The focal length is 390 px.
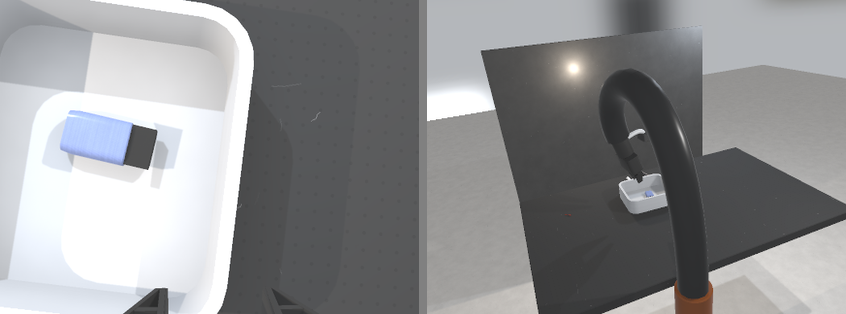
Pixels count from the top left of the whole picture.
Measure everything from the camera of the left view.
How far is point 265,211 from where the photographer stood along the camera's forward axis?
0.243 m

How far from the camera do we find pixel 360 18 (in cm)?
25.7

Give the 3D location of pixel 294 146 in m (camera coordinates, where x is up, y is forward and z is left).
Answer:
(0.007, 0.247, -0.054)

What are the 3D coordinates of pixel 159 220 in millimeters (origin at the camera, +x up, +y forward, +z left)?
(-38, 233, 30)

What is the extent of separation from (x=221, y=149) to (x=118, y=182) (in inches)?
2.56

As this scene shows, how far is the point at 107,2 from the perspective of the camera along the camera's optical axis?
194mm

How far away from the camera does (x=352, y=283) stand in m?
0.245

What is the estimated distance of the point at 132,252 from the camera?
231 millimetres

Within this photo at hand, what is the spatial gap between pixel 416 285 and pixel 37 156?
0.247 metres

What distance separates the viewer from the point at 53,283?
22.5cm

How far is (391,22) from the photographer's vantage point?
259 millimetres

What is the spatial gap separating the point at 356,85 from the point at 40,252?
0.727 ft

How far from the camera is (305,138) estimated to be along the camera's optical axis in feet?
0.815
